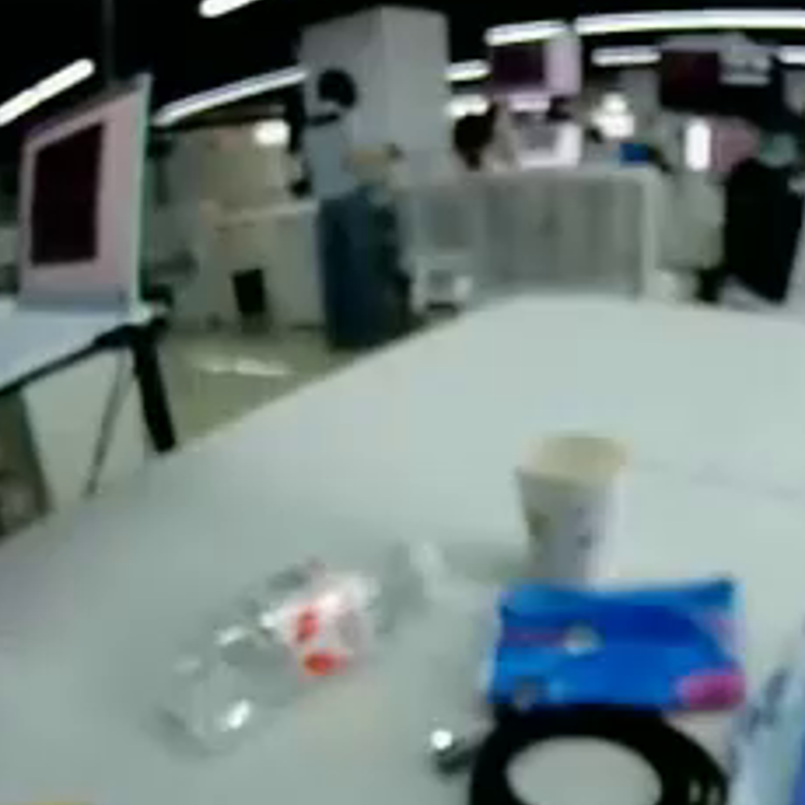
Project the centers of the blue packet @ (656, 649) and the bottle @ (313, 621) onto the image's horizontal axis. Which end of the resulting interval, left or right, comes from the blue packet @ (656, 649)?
Right.
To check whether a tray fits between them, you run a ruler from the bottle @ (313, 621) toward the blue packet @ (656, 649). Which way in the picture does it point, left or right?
Right.
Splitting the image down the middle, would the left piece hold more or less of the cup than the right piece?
Less.
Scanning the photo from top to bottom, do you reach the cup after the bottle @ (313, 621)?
No.
